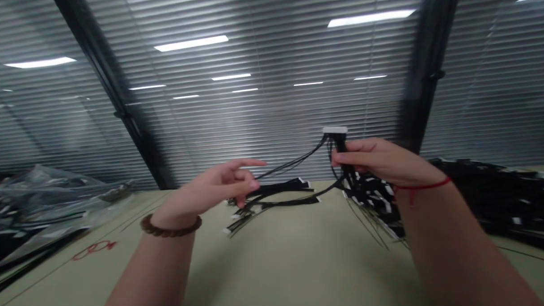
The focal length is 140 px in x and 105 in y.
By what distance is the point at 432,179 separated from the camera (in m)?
0.168

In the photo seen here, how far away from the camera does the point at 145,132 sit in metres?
0.560

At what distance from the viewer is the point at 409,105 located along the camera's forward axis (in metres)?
0.537

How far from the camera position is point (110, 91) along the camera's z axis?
478 millimetres

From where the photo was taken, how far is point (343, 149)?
0.190 metres

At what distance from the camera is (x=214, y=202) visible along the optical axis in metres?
0.171

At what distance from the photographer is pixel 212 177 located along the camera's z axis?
0.180 meters

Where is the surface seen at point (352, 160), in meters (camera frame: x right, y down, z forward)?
(0.101, 0.013, 0.180)

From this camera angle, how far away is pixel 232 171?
208 millimetres

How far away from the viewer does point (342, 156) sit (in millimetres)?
185
